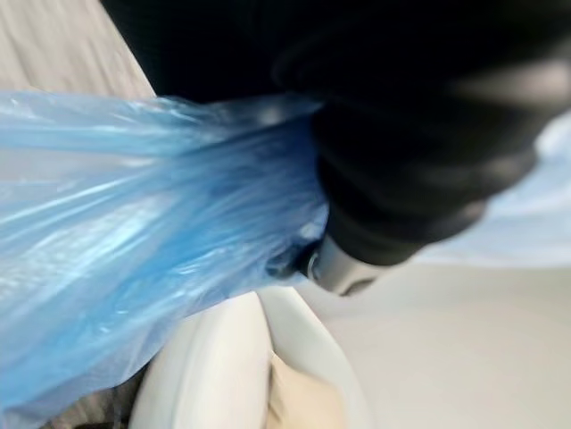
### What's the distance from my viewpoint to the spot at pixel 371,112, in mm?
58 millimeters.

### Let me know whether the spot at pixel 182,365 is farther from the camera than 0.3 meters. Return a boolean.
True

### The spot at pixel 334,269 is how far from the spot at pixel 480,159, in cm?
6.4 centimeters.

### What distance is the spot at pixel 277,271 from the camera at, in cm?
13.3 centimeters.

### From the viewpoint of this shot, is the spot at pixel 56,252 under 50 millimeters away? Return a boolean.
False

